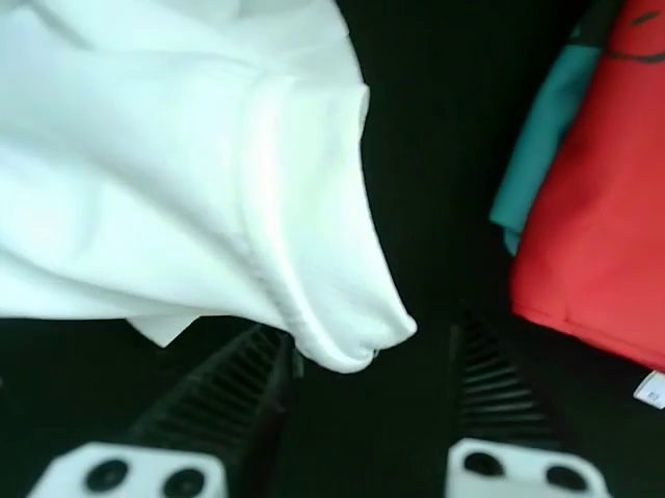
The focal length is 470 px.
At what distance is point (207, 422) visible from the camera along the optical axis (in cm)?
8.8

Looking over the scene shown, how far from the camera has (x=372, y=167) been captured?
0.20 m

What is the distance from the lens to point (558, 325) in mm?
168

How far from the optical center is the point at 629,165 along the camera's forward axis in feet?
0.53

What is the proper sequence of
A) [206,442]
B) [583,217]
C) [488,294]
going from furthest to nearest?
[488,294] > [583,217] > [206,442]

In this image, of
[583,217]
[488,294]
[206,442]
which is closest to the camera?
[206,442]

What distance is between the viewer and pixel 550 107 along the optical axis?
0.18 meters

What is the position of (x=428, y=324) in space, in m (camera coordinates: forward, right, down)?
(0.218, 0.046, 0.038)

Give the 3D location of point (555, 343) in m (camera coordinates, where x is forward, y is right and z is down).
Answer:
(0.220, 0.106, 0.047)

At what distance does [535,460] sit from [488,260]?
5.59 inches

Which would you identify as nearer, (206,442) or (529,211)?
(206,442)

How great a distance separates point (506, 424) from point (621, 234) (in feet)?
0.36

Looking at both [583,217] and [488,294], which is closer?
[583,217]

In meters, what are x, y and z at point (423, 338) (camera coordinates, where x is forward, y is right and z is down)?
(0.218, 0.044, 0.045)

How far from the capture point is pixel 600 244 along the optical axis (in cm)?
16.4

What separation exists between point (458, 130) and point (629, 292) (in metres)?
0.09

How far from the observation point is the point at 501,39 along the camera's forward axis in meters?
0.19

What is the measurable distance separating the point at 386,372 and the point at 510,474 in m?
0.15

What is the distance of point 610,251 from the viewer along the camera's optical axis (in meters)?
0.17

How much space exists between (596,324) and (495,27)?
0.12 metres

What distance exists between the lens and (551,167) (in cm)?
17.4

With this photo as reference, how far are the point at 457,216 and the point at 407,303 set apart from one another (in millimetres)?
45

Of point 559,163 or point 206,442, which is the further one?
point 559,163
